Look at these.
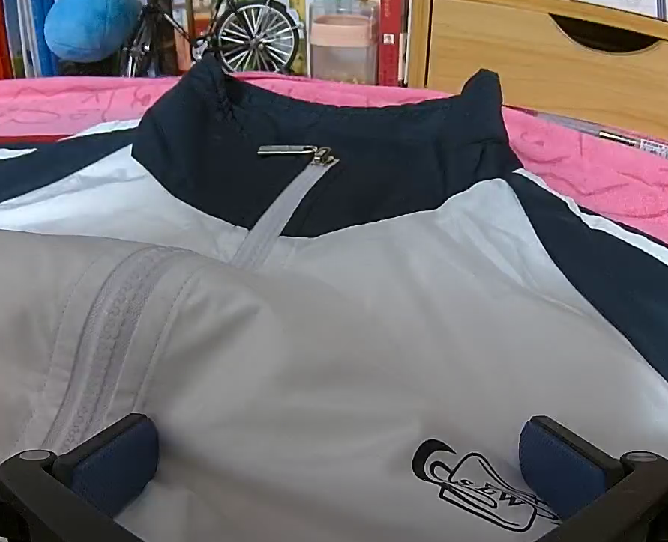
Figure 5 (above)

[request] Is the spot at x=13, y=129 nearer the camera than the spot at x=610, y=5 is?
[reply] No
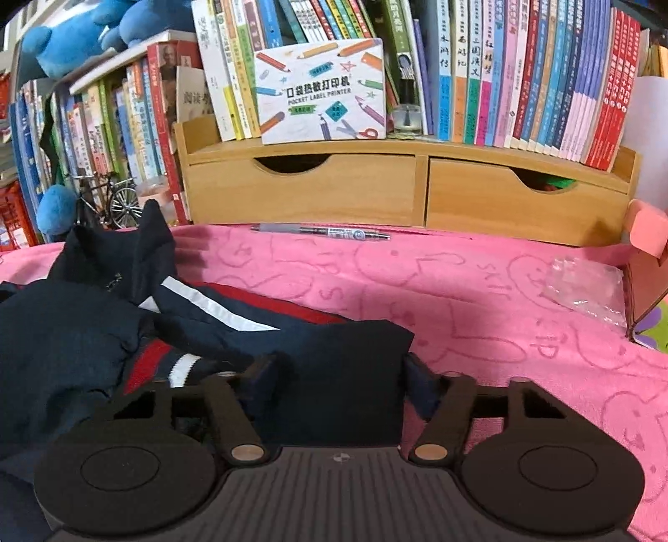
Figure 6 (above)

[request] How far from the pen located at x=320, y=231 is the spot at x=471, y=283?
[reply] Approximately 14.0 centimetres
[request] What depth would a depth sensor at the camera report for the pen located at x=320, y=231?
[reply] Approximately 28.0 centimetres
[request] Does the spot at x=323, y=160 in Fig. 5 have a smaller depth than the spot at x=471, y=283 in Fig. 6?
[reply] No
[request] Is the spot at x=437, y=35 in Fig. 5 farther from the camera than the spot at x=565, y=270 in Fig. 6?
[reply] Yes
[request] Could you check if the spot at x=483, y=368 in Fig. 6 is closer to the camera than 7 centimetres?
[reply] No
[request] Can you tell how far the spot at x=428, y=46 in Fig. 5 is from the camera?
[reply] Approximately 34.7 centimetres
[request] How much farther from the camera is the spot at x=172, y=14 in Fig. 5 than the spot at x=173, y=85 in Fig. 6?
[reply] 16.2 centimetres
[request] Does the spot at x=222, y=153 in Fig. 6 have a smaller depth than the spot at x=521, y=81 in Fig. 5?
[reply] Yes
